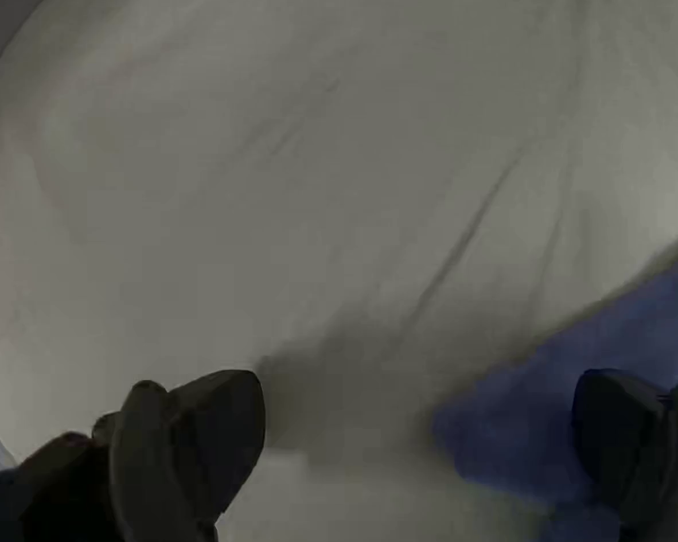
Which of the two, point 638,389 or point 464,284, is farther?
point 464,284

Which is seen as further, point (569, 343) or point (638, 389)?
point (569, 343)

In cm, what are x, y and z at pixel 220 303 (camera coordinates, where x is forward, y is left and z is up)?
(10.8, 4.0, -1.2)

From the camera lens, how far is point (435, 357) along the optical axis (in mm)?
100

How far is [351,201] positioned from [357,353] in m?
0.050

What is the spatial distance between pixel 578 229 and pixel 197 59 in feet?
0.604

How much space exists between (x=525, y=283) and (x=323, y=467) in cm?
9.4

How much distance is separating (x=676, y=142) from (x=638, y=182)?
59 mm

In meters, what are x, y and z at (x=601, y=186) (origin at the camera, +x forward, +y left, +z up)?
(0.103, -0.109, 0.034)

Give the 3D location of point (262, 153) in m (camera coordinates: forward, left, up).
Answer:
(0.115, 0.030, 0.042)

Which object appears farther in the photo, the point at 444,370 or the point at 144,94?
the point at 144,94

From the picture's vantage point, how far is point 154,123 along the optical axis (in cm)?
12.1

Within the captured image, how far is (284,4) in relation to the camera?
12.8 cm

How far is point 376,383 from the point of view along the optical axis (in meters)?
0.100

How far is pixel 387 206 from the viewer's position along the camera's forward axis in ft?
0.355

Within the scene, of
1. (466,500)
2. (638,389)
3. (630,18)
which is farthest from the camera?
(630,18)

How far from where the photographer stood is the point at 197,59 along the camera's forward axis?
125 mm

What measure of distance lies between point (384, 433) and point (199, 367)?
0.211ft

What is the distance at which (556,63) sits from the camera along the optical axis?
11.4cm

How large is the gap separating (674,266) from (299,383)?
0.170 metres

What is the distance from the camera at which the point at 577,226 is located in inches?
3.99

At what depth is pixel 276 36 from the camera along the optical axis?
124 millimetres

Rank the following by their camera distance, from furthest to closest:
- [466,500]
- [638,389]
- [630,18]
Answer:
[630,18], [466,500], [638,389]
